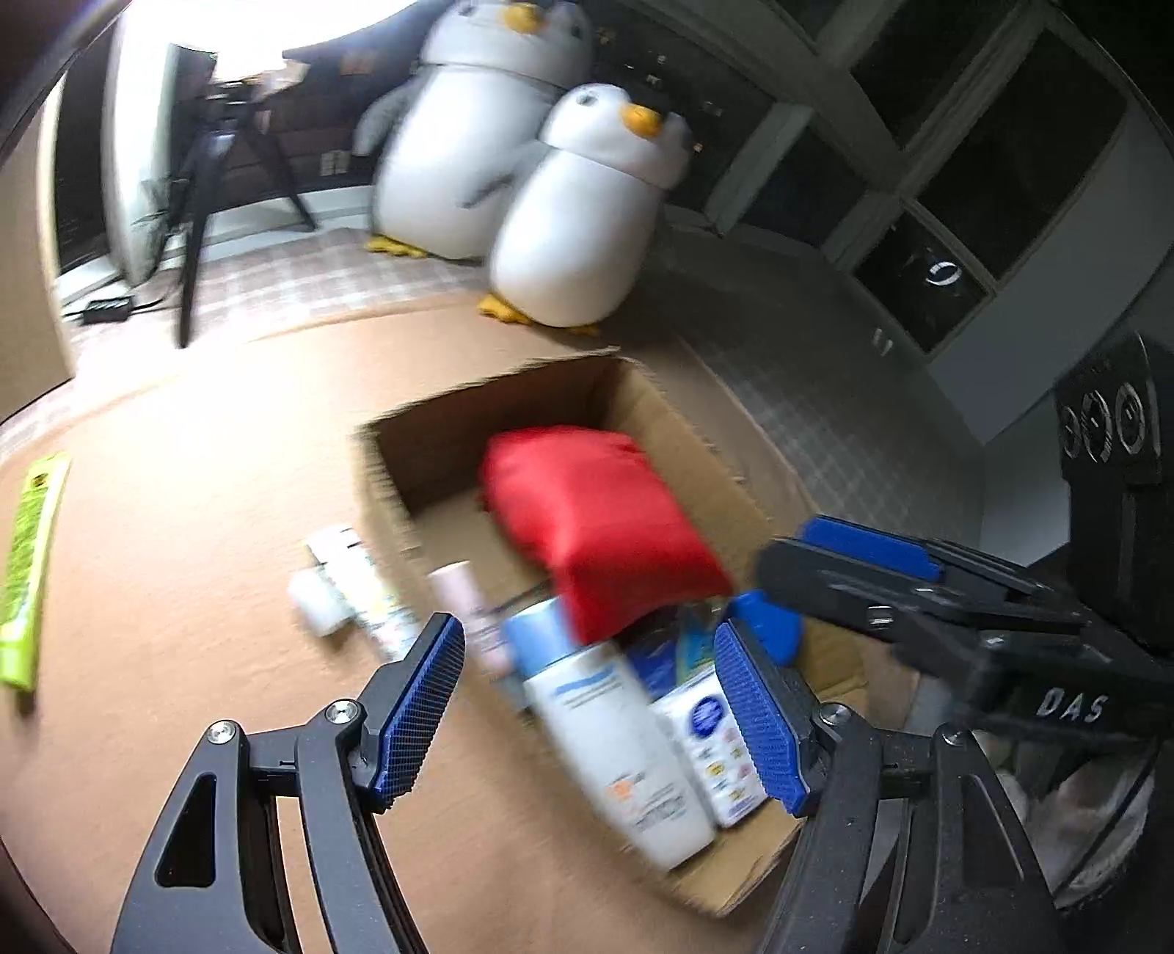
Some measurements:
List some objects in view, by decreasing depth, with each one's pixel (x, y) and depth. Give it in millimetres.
- penguin plush toy: [573, 241], 283 mm
- cardboard box: [418, 463], 219 mm
- red fabric pouch: [617, 547], 201 mm
- small white box: [343, 558], 195 mm
- small white box: [696, 715], 187 mm
- white lotion bottle: [590, 701], 182 mm

